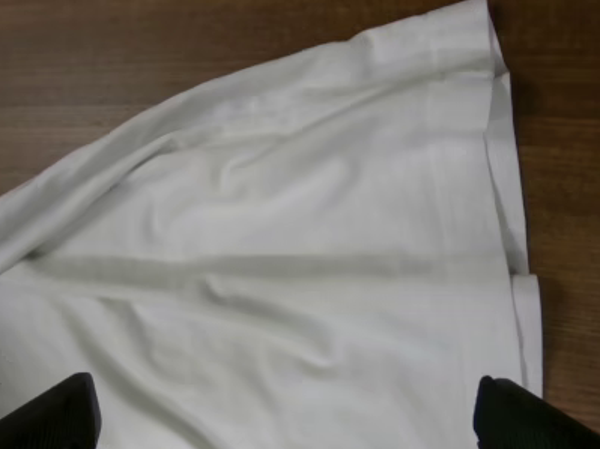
**Question:** In terms of distance to the camera, which is greater: the surface at (444, 29) or the surface at (495, 422)?
**Answer:** Checking the surface at (444, 29) against the surface at (495, 422), the farther from the camera turns out to be the surface at (444, 29).

**Question:** please estimate depth for the surface at (448, 113)
(Unit: meters)
**Answer:** The surface at (448, 113) is at a depth of 0.222 m.

**Question:** What is the distance between the camera and the surface at (296, 161)? (Unit: meters)
**Answer:** Looking through the camera, the surface at (296, 161) is about 0.244 m away.

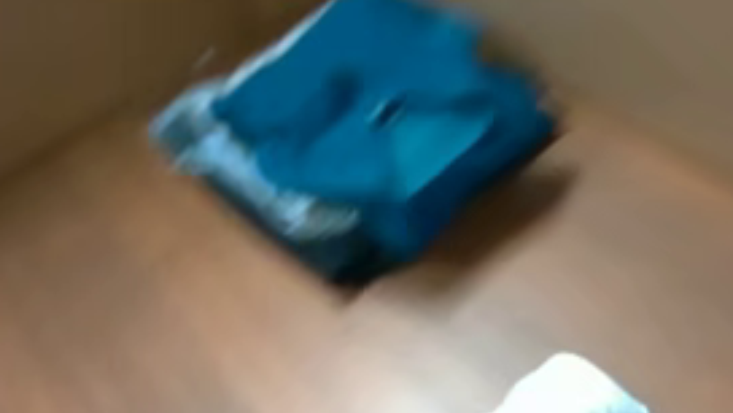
**Question:** In terms of distance to the camera, which is greater: the surface at (117, 357) or the surface at (497, 387)?
**Answer:** Checking the surface at (117, 357) against the surface at (497, 387), the farther from the camera turns out to be the surface at (117, 357).

**Question:** please estimate depth for the surface at (704, 33)
(Unit: meters)
**Answer:** The surface at (704, 33) is at a depth of 0.574 m.

**Question:** What is the distance between the camera and the surface at (316, 109)? (Unit: meters)
**Answer:** Looking through the camera, the surface at (316, 109) is about 0.717 m away.

